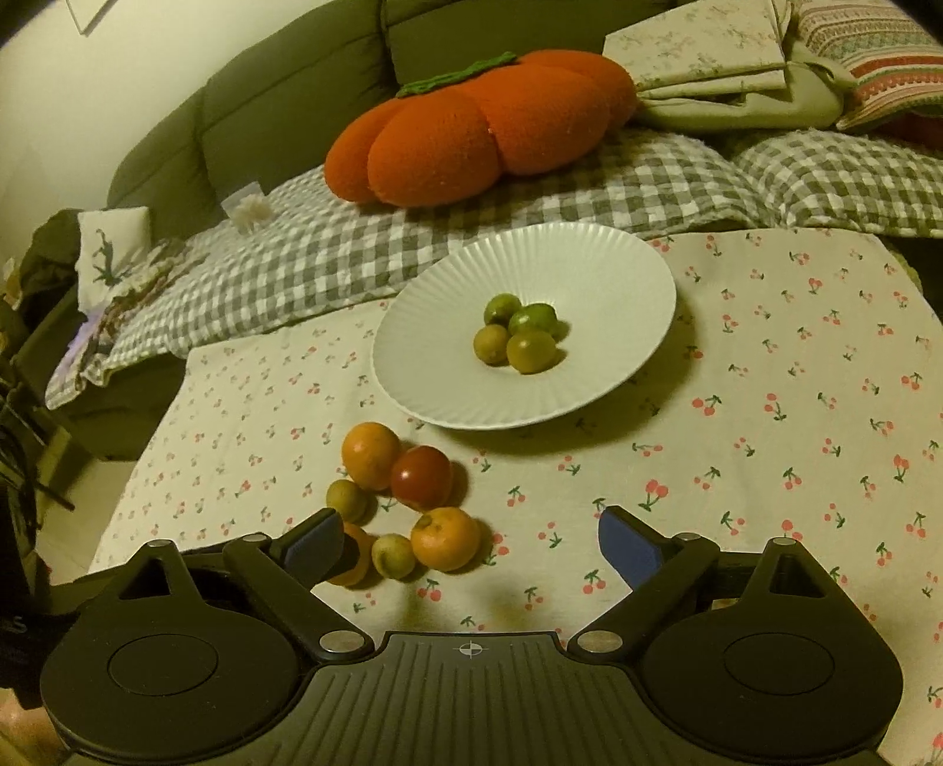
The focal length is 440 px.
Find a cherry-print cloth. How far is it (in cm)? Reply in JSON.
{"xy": [787, 405], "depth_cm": 20.8}
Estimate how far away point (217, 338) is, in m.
0.51
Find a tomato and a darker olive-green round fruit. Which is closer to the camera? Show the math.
Tomato: at (420, 482), depth ≈ 23.9 cm
Darker olive-green round fruit: at (531, 349), depth ≈ 27.7 cm
Depths: 23.9 < 27.7
Answer: tomato
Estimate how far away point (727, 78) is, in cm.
33.0
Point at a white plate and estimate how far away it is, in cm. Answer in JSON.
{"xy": [604, 280], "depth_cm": 30.2}
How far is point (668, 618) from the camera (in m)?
0.06
